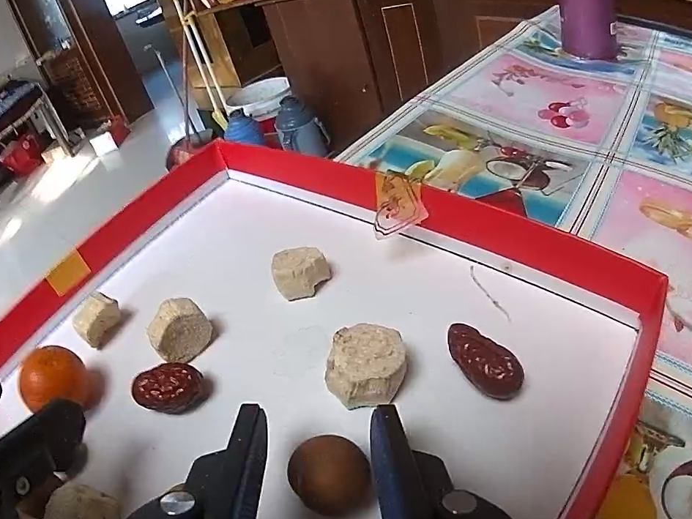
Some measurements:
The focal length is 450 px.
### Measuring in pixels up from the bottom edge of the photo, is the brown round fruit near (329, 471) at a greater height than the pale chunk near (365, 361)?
no

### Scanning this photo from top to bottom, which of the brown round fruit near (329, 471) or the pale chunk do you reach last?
the brown round fruit

